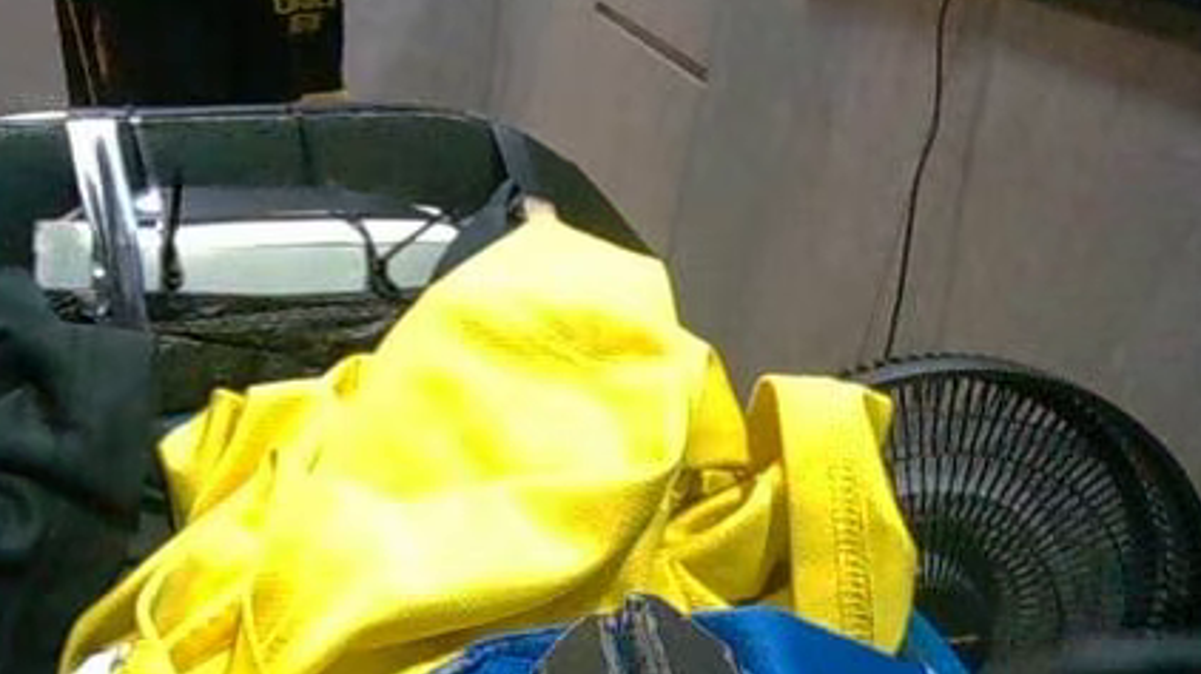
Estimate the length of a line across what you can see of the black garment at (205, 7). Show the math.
Actual size ≈ 26.5 cm
Opposite edges: (58, 7), (340, 7)
Size in pixels = 340 - 58 = 282 px
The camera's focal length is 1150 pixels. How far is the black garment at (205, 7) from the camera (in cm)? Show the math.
Depth = focal length × actual size / size in pixels = 1150 × 26.5 / 282 = 108.1 cm
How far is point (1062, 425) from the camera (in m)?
0.625
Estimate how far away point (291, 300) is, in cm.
40.1
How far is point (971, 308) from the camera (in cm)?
83.4
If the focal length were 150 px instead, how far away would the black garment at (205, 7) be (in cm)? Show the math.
Depth = focal length × actual size / size in pixels = 150 × 26.5 / 282 = 14.1 cm
